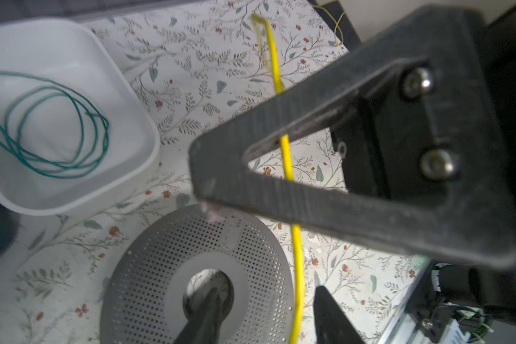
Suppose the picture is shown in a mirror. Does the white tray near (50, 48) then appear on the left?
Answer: no
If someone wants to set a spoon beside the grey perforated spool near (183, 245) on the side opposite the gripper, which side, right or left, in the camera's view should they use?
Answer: left
